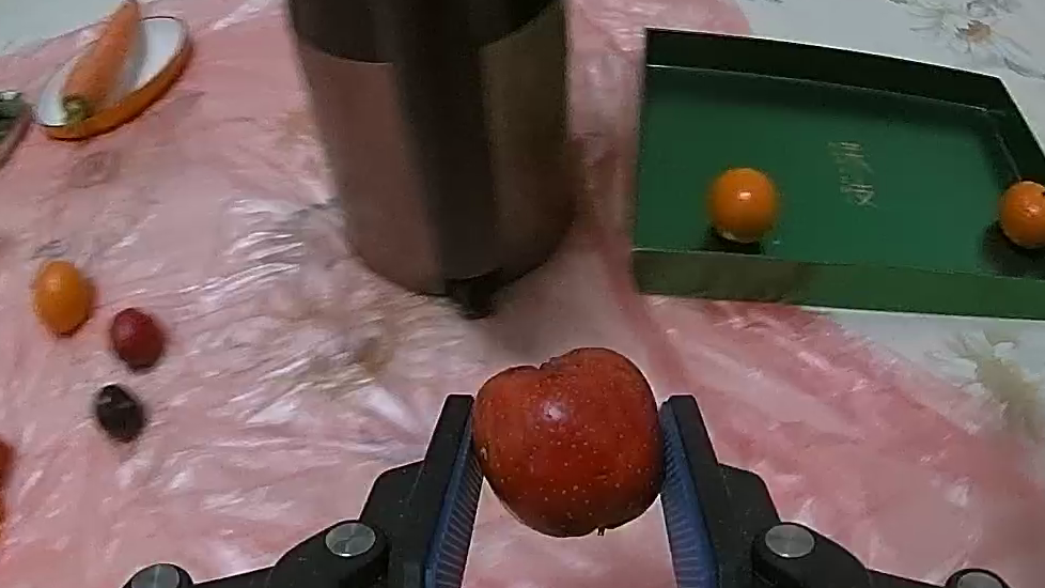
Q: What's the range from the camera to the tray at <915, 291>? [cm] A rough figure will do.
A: approximately 31 centimeters
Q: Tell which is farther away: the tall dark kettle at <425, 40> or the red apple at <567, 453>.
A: the tall dark kettle
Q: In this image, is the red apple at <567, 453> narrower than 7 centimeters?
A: yes
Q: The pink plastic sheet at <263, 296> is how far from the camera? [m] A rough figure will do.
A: approximately 0.33 meters
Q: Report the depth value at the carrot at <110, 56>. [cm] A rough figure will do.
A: approximately 47 centimeters
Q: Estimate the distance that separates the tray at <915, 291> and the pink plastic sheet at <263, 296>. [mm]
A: approximately 354 millimeters
